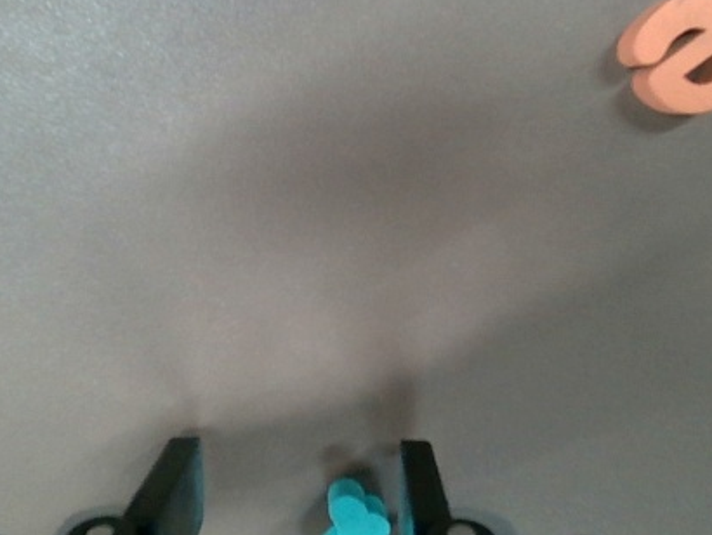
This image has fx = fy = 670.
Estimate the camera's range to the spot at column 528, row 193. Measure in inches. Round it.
6
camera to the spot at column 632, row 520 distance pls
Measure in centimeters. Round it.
17
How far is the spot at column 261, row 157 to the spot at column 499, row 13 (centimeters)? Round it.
6
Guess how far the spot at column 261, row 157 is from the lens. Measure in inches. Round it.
6
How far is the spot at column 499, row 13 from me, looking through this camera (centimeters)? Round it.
14
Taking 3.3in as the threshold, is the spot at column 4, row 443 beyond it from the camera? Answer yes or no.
yes
